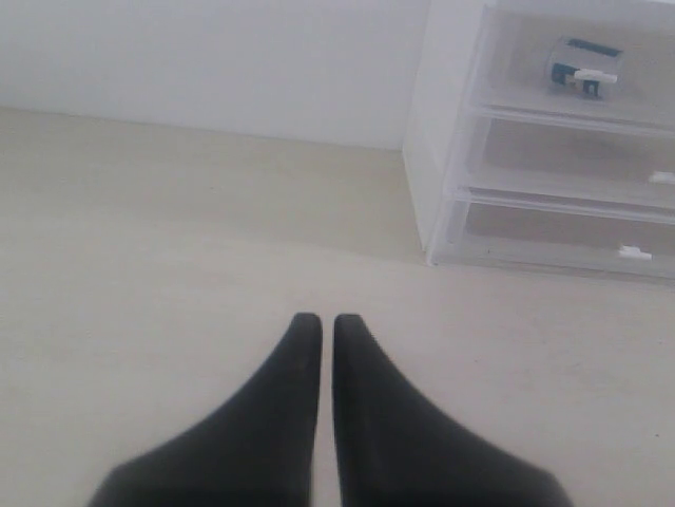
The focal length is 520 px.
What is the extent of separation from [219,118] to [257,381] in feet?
1.97

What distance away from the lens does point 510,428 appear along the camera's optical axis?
0.32 m

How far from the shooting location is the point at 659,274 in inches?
19.08

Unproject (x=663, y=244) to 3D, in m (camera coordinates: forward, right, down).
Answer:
(0.477, 0.299, 0.013)

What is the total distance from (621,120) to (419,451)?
1.386 feet

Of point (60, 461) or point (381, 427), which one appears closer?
point (381, 427)

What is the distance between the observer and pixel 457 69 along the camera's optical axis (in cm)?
42.2

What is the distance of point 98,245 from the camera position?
0.43 metres

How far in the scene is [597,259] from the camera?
0.48m

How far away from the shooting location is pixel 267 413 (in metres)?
0.07

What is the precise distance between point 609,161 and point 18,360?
459mm

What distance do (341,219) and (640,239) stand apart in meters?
0.27

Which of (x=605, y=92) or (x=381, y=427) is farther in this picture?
(x=605, y=92)

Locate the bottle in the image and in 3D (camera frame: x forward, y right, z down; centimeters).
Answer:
(581, 61), at (38.7, 18.2, -12.4)

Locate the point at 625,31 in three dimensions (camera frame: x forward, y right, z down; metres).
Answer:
(0.372, 0.206, -0.141)

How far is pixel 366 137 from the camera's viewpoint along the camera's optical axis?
2.158 ft

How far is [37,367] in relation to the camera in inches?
12.74

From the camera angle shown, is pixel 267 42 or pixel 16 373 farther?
pixel 267 42
